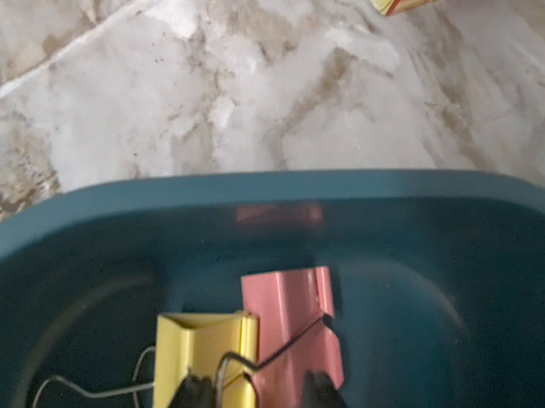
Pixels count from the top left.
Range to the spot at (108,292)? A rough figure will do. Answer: 14 centimetres or so.
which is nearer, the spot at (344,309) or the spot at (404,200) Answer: The spot at (404,200), by the look of it.
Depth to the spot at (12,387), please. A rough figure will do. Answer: I'd estimate 12 centimetres.
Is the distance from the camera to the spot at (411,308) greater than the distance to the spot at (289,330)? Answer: Yes.
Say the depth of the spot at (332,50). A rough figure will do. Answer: About 17 centimetres from the camera.
